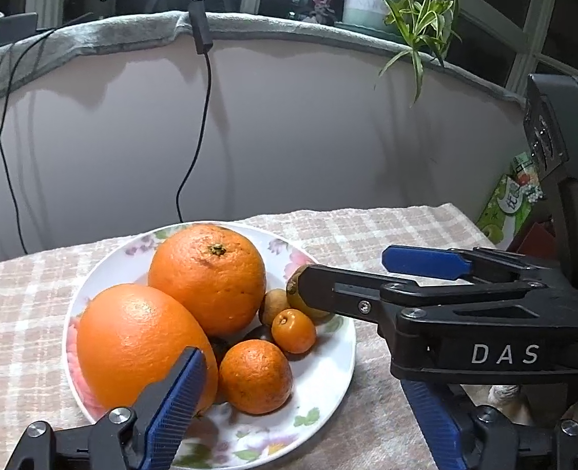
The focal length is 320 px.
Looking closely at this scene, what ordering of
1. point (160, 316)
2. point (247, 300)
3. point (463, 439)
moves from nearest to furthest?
point (463, 439)
point (160, 316)
point (247, 300)

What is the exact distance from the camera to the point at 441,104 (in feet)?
1.567

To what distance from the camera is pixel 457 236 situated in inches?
13.73

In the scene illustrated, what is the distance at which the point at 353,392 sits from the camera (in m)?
0.178

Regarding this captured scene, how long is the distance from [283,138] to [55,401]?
0.405m

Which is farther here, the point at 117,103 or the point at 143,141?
the point at 143,141

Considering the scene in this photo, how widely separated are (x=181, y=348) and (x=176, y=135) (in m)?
0.326

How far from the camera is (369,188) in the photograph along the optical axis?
0.550 m

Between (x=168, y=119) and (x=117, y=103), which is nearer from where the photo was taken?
(x=117, y=103)

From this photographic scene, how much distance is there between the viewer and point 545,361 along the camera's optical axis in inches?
2.39

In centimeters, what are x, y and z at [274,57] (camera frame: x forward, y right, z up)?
(35.4, -2.0, 22.5)

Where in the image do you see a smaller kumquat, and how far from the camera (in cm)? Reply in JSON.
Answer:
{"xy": [293, 331], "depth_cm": 17.0}

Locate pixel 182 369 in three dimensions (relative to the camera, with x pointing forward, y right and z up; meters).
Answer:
(0.098, -0.038, -0.046)

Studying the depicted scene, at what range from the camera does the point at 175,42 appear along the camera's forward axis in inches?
11.78

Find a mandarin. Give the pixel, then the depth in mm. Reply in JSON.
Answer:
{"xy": [256, 376], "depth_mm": 138}

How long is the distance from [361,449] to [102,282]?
0.197m

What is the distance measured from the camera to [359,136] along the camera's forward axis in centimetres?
47.5

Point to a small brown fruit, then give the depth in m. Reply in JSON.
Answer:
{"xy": [272, 306], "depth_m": 0.189}

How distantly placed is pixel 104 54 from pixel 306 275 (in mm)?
334

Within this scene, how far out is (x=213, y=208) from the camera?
46.7 cm
